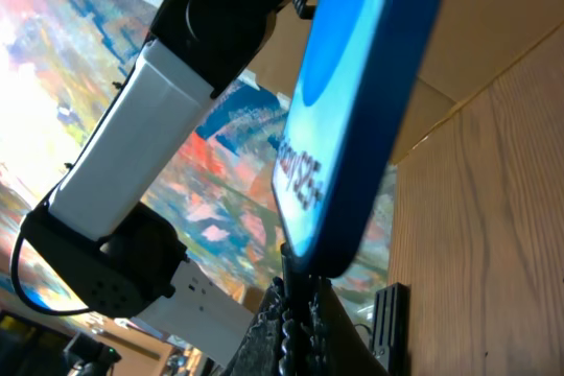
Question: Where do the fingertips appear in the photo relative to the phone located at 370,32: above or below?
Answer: Below.

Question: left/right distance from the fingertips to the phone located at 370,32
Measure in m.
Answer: 0.012 metres right.

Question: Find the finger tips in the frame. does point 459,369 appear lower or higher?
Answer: Lower.

